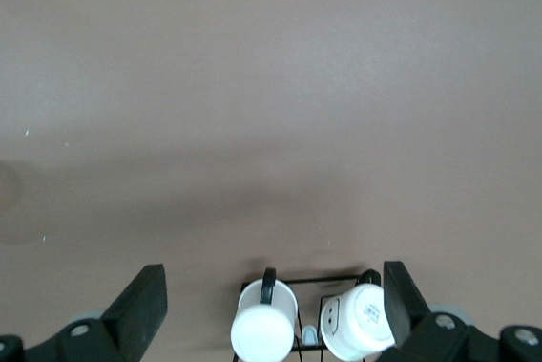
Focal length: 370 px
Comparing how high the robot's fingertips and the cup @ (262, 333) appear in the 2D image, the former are higher.
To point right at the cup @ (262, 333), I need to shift 0.04 m left and 0.25 m down.
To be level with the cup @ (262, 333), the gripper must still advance 0.30 m.
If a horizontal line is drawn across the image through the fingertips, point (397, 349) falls below it.
